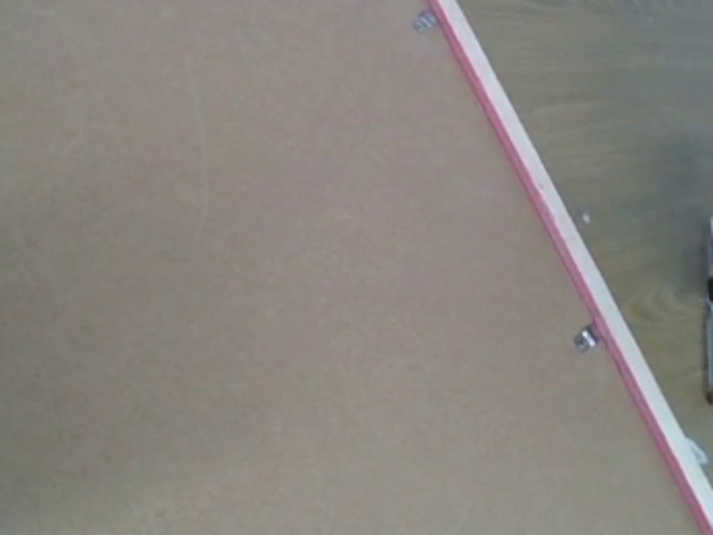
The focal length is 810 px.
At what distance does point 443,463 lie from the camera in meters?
0.330

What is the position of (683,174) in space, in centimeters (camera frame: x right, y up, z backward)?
(20.8, 5.9, -51.7)

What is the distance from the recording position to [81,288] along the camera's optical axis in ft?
0.909

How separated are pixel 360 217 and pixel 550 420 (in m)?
0.126

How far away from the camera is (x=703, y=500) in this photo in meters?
0.389

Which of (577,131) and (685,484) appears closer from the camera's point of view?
(685,484)

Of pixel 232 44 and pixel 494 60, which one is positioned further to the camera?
pixel 494 60

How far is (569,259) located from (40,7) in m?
0.271

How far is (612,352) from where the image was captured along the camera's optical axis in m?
0.407

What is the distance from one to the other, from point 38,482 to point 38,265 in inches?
2.83

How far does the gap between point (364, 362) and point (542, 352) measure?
0.101 meters

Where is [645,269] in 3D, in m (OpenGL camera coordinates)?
(0.162, -0.001, -0.457)

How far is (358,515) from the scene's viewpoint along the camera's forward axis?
0.982 feet

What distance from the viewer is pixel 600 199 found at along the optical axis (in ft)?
1.504

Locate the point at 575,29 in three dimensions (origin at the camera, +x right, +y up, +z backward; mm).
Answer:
(140, 152, -517)

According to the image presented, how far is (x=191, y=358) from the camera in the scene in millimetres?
289

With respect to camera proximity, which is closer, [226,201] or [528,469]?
[226,201]

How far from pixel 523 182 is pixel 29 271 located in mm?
253

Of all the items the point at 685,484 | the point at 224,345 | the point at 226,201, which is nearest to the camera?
the point at 224,345

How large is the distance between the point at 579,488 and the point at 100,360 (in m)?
0.218

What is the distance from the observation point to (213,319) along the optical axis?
299 mm

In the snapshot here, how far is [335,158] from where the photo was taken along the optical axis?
36.3 centimetres

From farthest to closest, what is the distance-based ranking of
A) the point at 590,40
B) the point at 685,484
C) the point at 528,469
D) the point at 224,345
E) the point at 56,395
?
the point at 590,40 → the point at 685,484 → the point at 528,469 → the point at 224,345 → the point at 56,395
